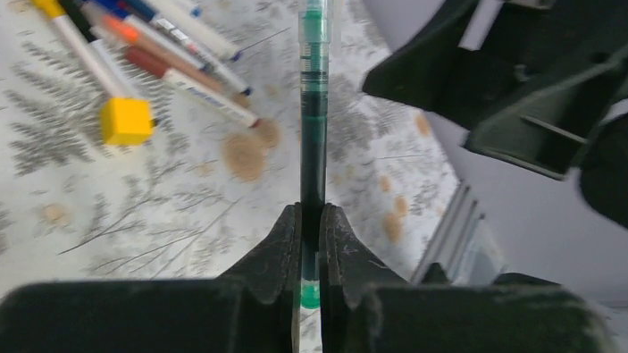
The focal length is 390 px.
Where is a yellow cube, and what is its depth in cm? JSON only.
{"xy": [126, 121], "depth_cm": 25.2}
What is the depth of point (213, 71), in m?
0.338
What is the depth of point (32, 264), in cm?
21.5
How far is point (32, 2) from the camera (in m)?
0.256
